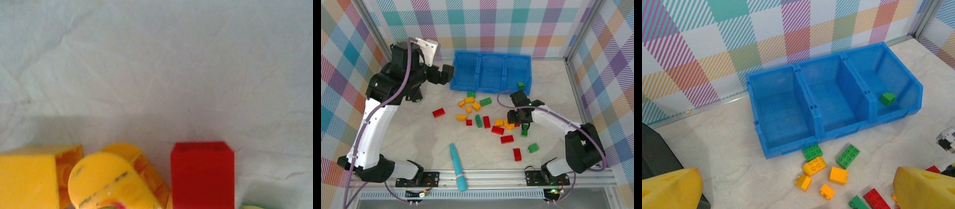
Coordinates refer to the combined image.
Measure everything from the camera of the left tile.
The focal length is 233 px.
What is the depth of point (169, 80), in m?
0.142
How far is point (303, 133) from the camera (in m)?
0.141
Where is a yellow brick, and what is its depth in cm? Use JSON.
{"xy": [123, 201], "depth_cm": 11.8}
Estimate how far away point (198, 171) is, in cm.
11.6
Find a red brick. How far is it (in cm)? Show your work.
Position in the image: (203, 184)
Endpoints: (171, 186), (235, 185)
Size in the image = √((235 − 171)² + (186 − 185)²) = 64 px
True size ≈ 3.2 cm
Distance from the camera = focal length × true size ÷ size in the image = 233 × 3.2 ÷ 64 = 11.7 cm
